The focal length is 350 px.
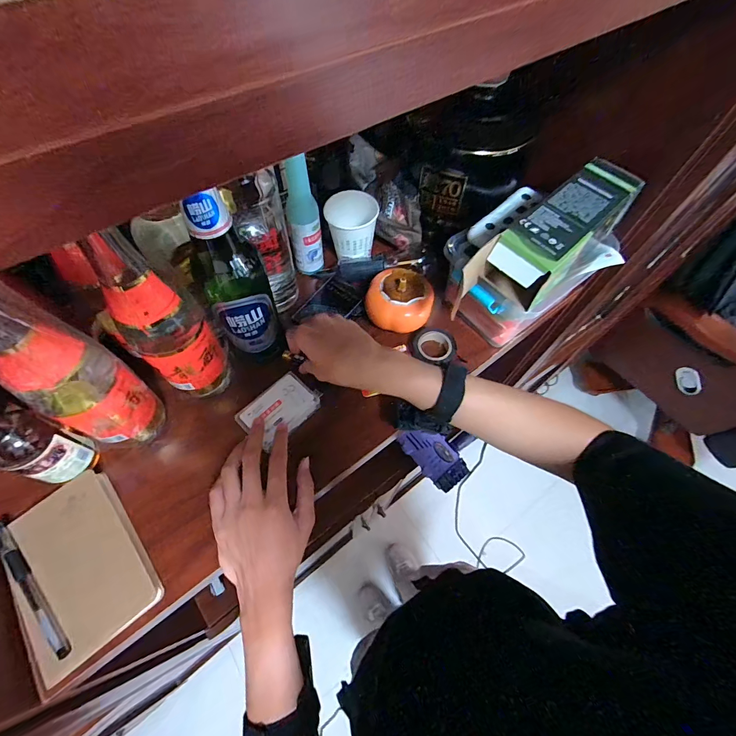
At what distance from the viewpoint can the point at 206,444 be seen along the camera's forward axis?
1.503 ft

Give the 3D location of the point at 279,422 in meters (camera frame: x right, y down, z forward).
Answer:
(-0.100, 0.062, 0.395)

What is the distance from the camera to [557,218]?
35.9 centimetres

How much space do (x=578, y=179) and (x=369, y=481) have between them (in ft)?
2.109

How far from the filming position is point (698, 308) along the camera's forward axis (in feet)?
3.895

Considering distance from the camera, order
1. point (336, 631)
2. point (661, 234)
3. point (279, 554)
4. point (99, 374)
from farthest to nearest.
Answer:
point (336, 631) → point (661, 234) → point (279, 554) → point (99, 374)

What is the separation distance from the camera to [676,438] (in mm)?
1620

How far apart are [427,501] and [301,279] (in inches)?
49.12

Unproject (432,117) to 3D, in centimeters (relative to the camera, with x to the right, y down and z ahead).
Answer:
(7.8, -30.2, 42.4)

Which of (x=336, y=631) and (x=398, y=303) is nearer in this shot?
(x=398, y=303)

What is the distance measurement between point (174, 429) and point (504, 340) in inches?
17.32

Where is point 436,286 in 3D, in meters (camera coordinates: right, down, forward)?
(0.103, -0.122, 0.526)

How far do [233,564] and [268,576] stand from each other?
0.036m

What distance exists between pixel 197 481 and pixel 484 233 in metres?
0.470

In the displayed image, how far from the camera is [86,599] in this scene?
327 mm

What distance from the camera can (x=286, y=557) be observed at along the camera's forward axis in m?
0.337

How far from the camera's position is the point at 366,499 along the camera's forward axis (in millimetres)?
770

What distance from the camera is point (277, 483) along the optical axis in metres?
0.352

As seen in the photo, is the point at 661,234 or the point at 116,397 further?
the point at 661,234

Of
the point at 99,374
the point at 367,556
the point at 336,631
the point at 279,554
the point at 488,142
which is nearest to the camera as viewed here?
the point at 99,374

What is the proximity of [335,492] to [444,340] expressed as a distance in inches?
17.84

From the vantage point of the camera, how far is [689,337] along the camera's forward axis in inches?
48.09

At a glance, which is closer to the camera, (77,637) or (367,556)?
(77,637)
